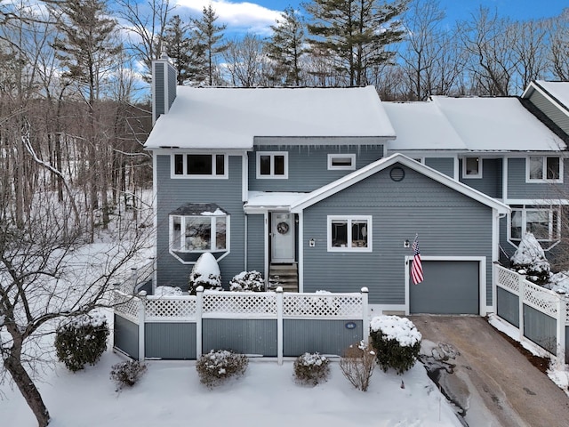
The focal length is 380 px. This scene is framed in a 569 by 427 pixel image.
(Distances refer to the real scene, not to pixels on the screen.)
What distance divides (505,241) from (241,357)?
1265 centimetres

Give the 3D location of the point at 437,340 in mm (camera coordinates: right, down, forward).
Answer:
(4366, 3607, 10953)

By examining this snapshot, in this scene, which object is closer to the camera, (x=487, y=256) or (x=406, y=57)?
(x=487, y=256)

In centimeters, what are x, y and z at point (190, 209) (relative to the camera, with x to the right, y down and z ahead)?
(-358, -15, 1467)

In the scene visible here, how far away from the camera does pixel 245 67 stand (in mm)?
31750

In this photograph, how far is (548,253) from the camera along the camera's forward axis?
51.8ft

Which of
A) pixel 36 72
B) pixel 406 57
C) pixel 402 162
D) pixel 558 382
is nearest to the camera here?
pixel 558 382

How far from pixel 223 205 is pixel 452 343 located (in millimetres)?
9011

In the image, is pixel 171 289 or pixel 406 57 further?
pixel 406 57

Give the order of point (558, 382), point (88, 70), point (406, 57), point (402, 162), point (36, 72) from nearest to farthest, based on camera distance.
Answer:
1. point (558, 382)
2. point (402, 162)
3. point (36, 72)
4. point (88, 70)
5. point (406, 57)

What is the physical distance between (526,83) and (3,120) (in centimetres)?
3289

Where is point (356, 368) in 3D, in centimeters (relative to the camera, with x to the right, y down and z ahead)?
(154, 335, 830)

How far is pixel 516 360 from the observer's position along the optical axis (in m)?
9.80

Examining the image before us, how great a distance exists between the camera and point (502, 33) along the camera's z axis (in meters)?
30.4

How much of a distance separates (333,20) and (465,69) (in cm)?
1181

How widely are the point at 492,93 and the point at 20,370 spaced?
33438mm

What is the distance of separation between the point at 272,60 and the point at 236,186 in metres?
19.0

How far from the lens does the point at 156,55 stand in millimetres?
24000

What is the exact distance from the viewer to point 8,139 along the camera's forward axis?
14273 millimetres

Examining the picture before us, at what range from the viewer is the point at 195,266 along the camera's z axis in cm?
1361

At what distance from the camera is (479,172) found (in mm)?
16875

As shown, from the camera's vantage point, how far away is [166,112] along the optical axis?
16.1 metres

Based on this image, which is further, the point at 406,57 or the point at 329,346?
the point at 406,57
